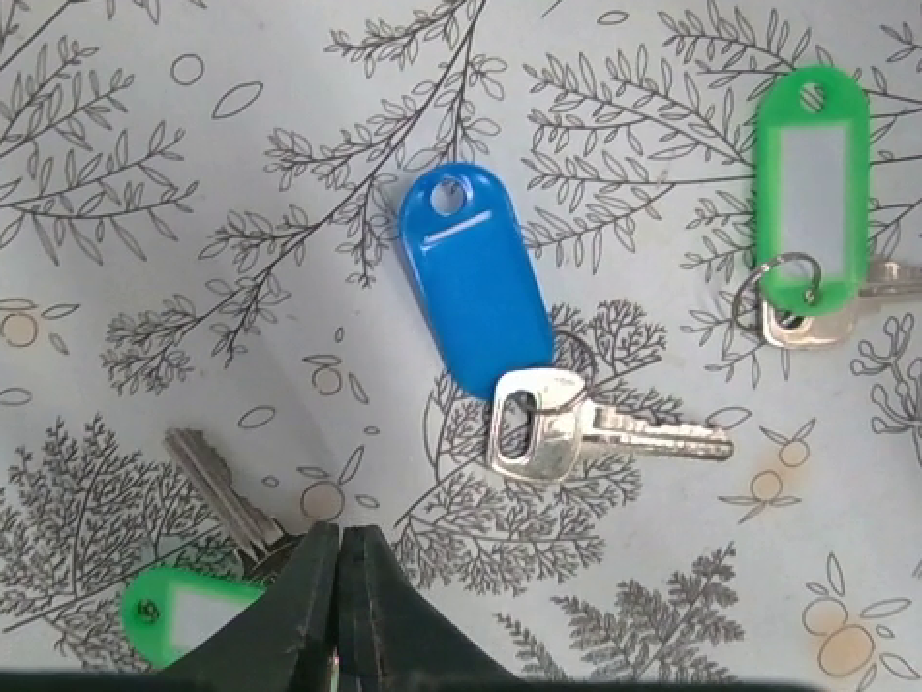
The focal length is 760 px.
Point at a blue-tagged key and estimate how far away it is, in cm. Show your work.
Location: (473, 276)
Edges: (438, 167), (504, 372)
Size in the image = sqrt((504 - 438)^2 + (372 - 167)^2) = 215 px
Real size: about 4.1 cm
Distance = focal length * real size / size in the image = 760 * 4.1 / 215 = 14.5 cm
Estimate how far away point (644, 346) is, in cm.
15.6
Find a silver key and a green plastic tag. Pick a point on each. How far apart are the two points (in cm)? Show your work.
Silver key: at (572, 429), depth: about 15.7 cm
Green plastic tag: at (812, 163), depth: about 14.8 cm
Offset across the image: about 7.0 cm
Depth offset = 15.7 - 14.8 = 0.9 cm
Distance = sqrt(offset across the image^2 + depth offset^2) = sqrt(7.0^2 + 0.9^2) = 7.1 cm
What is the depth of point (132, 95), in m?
0.148
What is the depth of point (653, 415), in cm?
15.8
